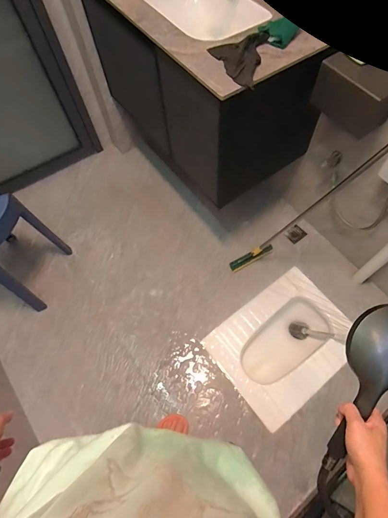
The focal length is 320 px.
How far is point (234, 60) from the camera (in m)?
0.78
